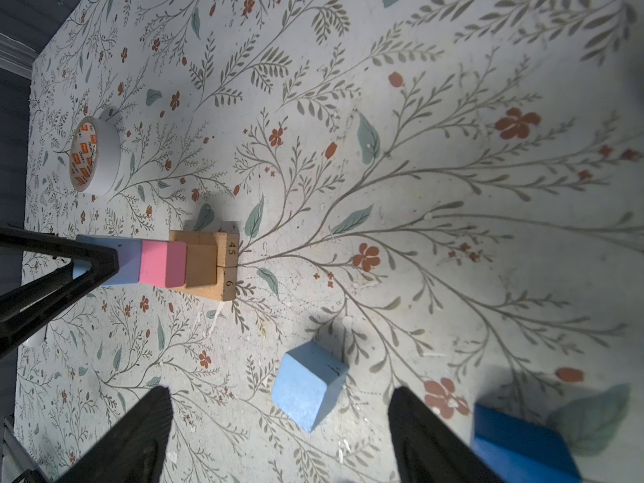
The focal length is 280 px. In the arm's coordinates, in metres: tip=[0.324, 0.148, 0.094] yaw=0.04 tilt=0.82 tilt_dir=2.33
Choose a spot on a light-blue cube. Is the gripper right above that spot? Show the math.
Light-blue cube: at (309, 380)
Spot straight below the gripper: (362, 348)
Error right in the picture ≈ -0.019 m
Error up in the picture ≈ -0.012 m
Picture right, in the arm's axes = (cos(yaw), sin(yaw)) = (cos(0.04), sin(0.04)) = (0.999, 0.040)
Picture up, in the arm's axes = (-sin(yaw), cos(yaw)) = (-0.040, 0.999)
Move = error right * picture right + error up * picture up = -0.019 * (0.999, 0.040) + (-0.012) * (-0.040, 0.999) = (-0.019, -0.013) m
New position = tip + move = (0.324, 0.148) + (-0.019, -0.013) = (0.305, 0.135) m
Distance to move = sqrt((-0.019)^2 + (-0.013)^2) = 0.023 m
Lined up (within 0.02 m)? 0.023 >= 0.02, so no
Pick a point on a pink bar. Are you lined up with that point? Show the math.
Pink bar: at (163, 257)
Spot straight below the gripper: (362, 348)
Error right in the picture ≈ -0.107 m
Error up in the picture ≈ 0.051 m
Picture right, in the arm's axes = (cos(yaw), sin(yaw)) = (cos(0.04), sin(0.04)) = (0.999, 0.040)
Picture up, in the arm's axes = (-sin(yaw), cos(yaw)) = (-0.040, 0.999)
Move = error right * picture right + error up * picture up = -0.107 * (0.999, 0.040) + 0.051 * (-0.040, 0.999) = (-0.109, 0.047) m
New position = tip + move = (0.324, 0.148) + (-0.109, 0.047) = (0.215, 0.195) m
Distance to move = sqrt((-0.109)^2 + 0.047^2) = 0.119 m
Lined up (within 0.02 m)? 0.119 >= 0.02, so no
